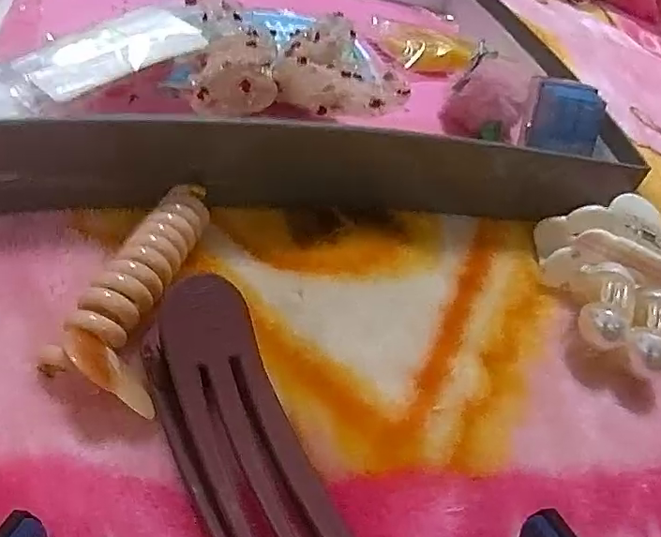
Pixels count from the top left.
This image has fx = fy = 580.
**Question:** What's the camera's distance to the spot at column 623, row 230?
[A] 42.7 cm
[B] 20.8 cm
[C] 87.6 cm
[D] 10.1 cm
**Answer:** B

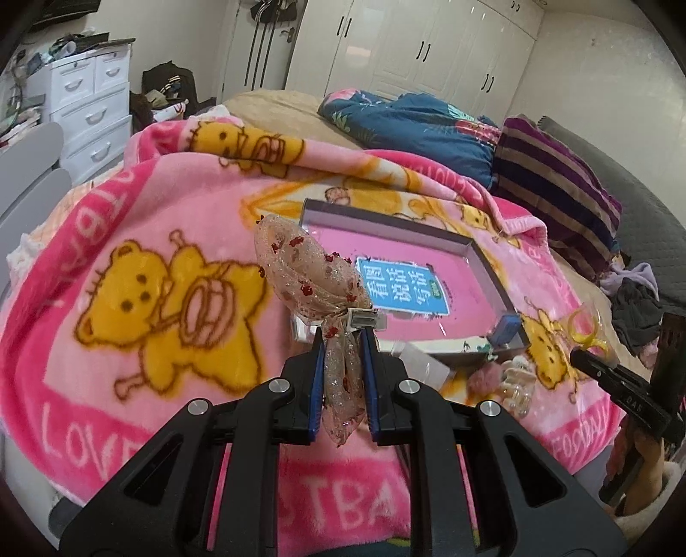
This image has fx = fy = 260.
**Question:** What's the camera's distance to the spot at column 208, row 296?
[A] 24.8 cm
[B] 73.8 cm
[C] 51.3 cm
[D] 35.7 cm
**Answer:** A

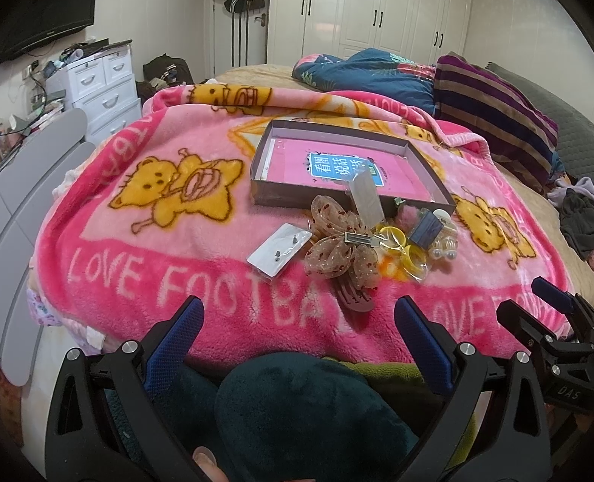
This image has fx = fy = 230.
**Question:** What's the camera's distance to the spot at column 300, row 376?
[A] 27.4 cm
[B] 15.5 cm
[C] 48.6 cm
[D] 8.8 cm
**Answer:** B

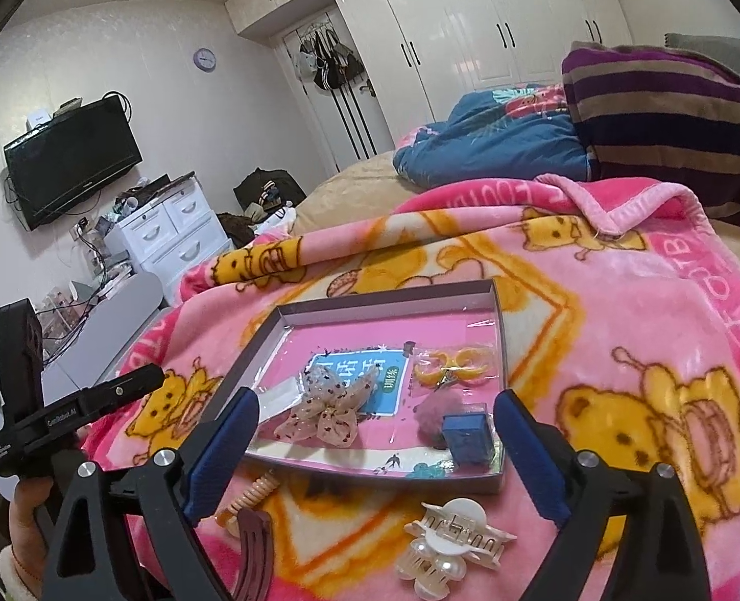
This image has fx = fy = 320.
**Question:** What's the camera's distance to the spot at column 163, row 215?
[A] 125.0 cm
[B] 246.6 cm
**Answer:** A

